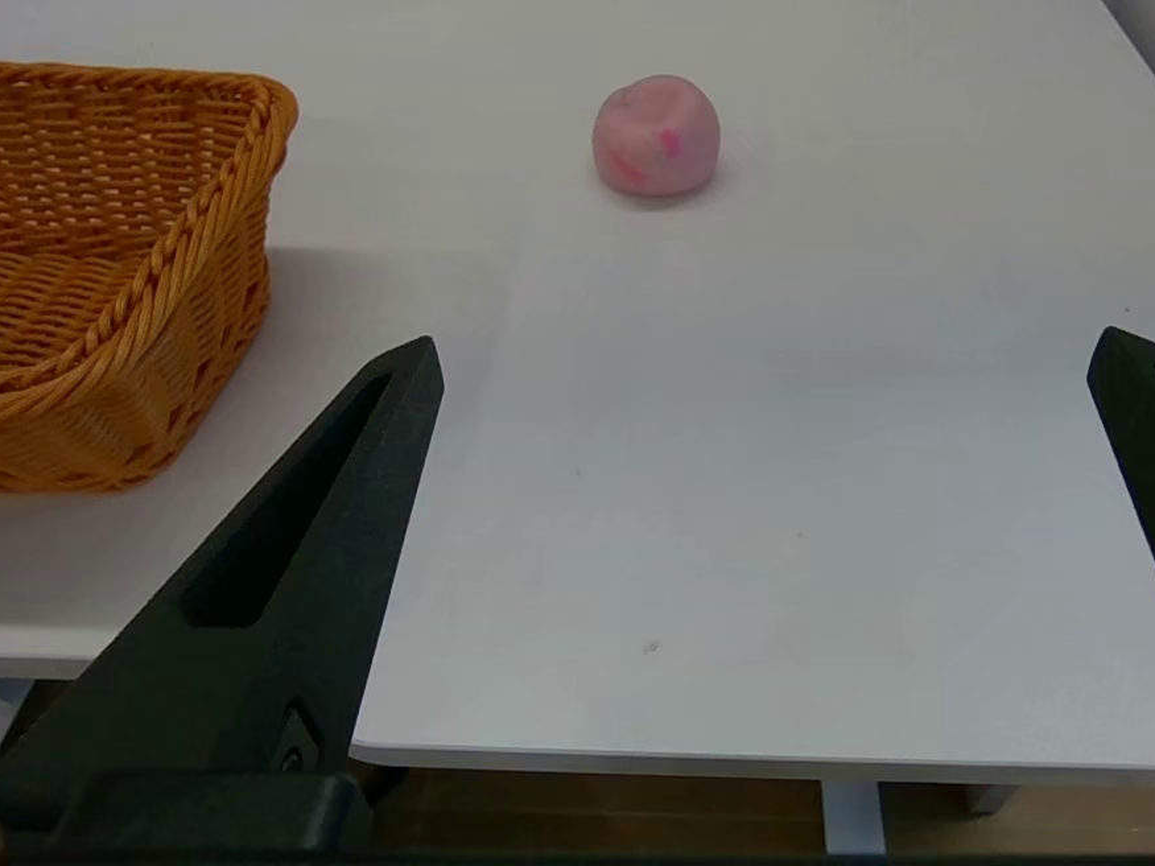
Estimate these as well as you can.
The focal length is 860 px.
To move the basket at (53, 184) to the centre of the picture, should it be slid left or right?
right
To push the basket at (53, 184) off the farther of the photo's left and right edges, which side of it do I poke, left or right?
left
